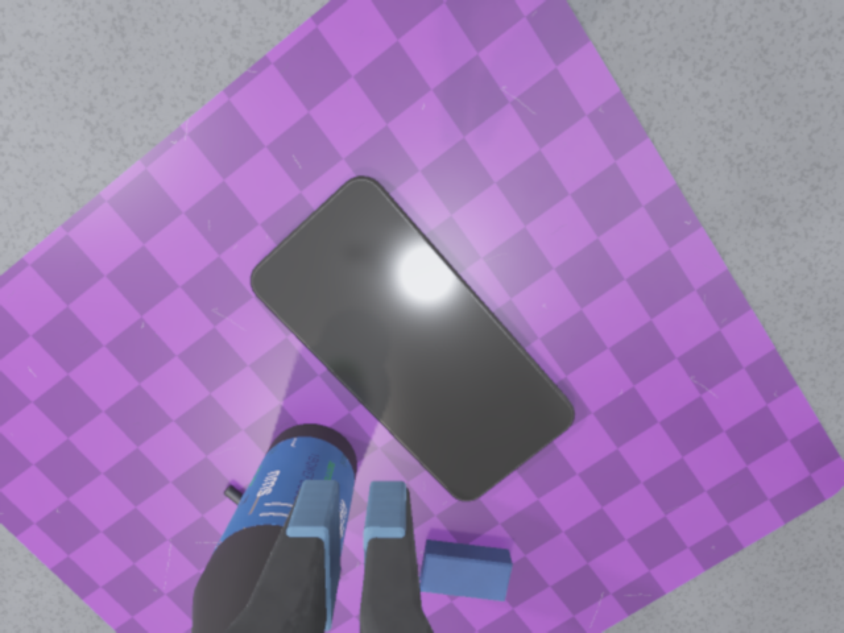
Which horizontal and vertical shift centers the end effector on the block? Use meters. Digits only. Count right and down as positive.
[0.037, 0.130]
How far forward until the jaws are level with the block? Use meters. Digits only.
0.140
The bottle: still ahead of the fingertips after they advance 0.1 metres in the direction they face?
No.
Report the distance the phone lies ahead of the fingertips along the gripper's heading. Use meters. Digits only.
0.149
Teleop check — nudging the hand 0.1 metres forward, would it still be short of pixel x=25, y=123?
Yes.
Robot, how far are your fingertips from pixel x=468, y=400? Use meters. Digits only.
0.159
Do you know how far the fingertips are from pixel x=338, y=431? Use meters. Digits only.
0.170
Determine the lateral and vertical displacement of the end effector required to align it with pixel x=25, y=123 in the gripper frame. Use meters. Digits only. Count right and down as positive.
[-0.154, -0.082]
